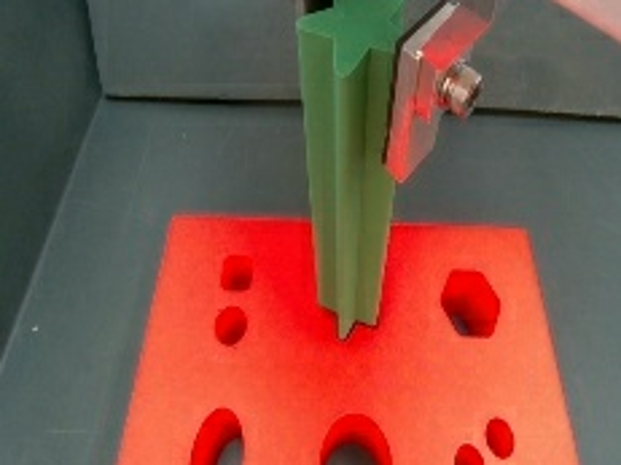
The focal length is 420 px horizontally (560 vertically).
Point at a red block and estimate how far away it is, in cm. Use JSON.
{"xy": [431, 399], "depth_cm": 22.4}
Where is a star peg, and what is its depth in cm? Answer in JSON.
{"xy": [345, 173], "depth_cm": 14.1}
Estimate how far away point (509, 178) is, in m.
0.359
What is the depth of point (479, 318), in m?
0.273
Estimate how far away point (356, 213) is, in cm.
15.9
